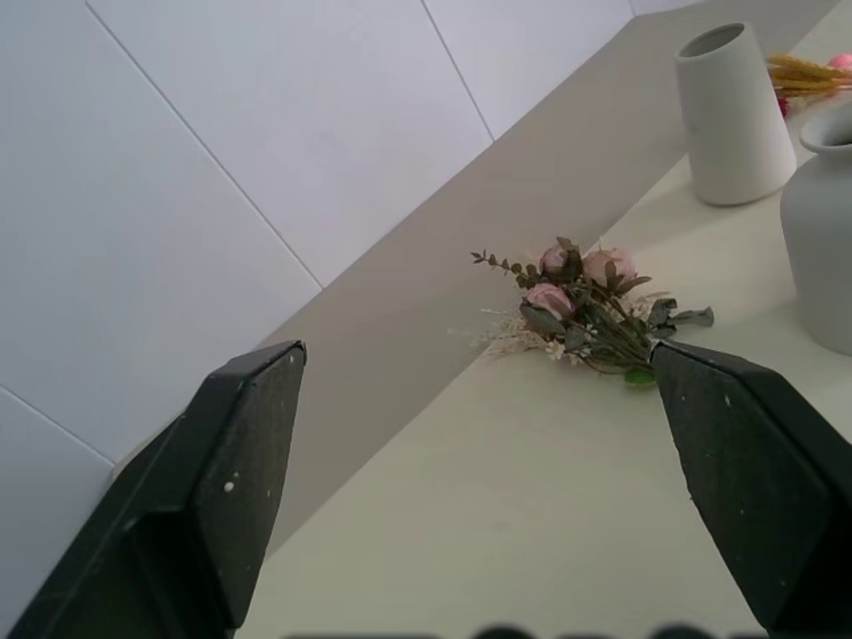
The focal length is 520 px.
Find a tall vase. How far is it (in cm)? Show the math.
Pixel: (738, 139)
Edge pixels: (700, 34), (753, 199)
Apparent size = √((753 − 700)² + (199 − 34)²) = 173 px
True size ≈ 14.7 cm
Depth = focal length × true size ÷ apparent size = 520 × 14.7 ÷ 173 = 44.2 cm
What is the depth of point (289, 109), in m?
0.722
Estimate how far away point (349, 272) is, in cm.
82.5
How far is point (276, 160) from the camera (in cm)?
73.3
